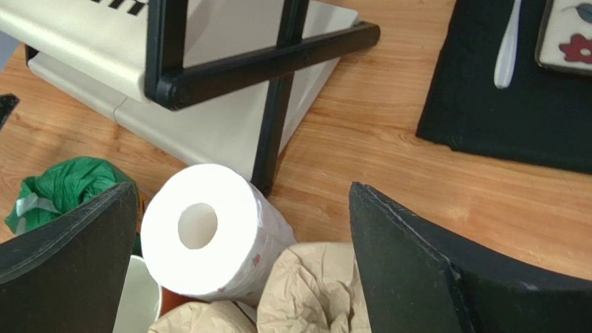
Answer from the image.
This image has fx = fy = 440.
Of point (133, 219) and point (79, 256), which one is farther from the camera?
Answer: point (133, 219)
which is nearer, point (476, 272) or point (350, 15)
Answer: point (476, 272)
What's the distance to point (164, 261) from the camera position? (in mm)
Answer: 345 millimeters
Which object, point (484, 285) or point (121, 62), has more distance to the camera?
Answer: point (121, 62)
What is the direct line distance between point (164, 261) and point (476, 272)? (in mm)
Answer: 305 millimeters
